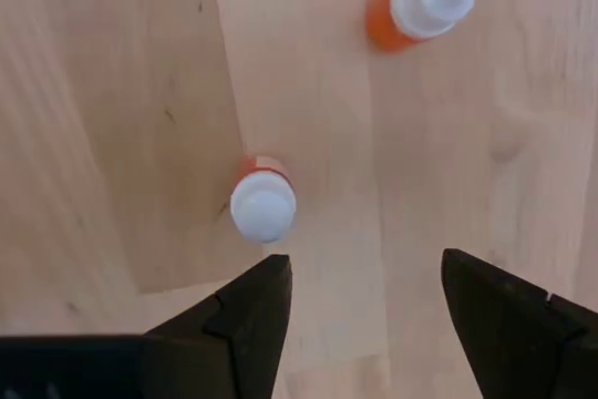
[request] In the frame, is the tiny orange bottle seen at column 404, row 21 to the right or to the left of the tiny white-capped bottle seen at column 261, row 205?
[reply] Right
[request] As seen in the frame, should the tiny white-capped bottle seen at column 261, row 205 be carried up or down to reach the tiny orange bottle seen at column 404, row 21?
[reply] Up
